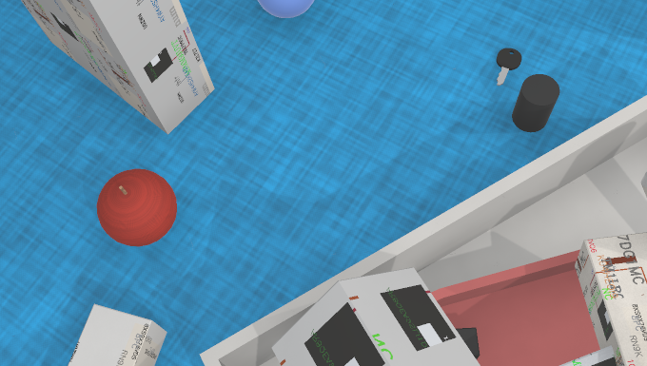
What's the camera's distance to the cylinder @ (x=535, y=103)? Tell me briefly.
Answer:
52.4 cm or so.
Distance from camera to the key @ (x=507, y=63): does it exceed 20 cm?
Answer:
yes
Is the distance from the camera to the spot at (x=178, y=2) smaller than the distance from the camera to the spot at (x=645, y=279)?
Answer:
no
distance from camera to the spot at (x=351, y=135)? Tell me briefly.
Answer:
Looks like 57.2 cm.
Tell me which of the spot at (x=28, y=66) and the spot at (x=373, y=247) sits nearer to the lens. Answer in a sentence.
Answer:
The spot at (x=373, y=247) is closer to the camera.
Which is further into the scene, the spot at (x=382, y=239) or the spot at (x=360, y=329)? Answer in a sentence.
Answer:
It's the spot at (x=382, y=239).
